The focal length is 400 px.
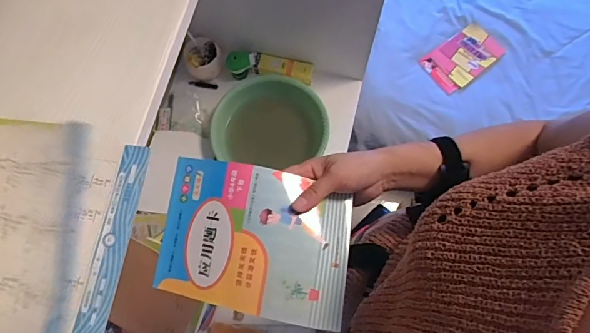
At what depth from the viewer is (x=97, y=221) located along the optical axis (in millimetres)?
340

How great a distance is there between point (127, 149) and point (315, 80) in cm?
78.5

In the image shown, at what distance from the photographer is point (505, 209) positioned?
10.49 inches

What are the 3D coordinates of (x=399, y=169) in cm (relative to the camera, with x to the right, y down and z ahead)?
(11.2, 0.4, 42.8)

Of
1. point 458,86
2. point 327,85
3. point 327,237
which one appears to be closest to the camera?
point 327,237

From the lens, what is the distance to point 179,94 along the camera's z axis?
1.065m

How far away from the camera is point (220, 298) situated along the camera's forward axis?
1.312 feet

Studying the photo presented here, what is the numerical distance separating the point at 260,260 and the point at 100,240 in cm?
14.5

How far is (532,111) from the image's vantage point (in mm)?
1367

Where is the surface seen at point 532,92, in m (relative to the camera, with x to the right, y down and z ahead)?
(0.821, -0.253, 1.376)

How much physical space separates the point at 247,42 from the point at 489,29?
91.1cm

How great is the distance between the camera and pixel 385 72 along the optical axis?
1.395 meters

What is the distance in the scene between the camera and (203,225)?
1.387 feet

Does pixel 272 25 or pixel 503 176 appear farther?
pixel 272 25

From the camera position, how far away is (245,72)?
3.483 ft

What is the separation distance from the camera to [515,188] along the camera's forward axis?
276 mm

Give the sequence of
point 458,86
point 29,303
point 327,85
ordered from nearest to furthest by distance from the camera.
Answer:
point 29,303
point 327,85
point 458,86

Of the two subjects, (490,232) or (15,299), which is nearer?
(490,232)

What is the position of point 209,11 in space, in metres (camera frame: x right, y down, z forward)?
(-0.195, -0.352, 0.907)

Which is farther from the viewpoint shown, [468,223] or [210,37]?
[210,37]

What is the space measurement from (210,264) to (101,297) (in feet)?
0.373

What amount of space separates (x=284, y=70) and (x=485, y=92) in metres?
0.743

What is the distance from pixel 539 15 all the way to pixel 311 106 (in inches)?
38.83
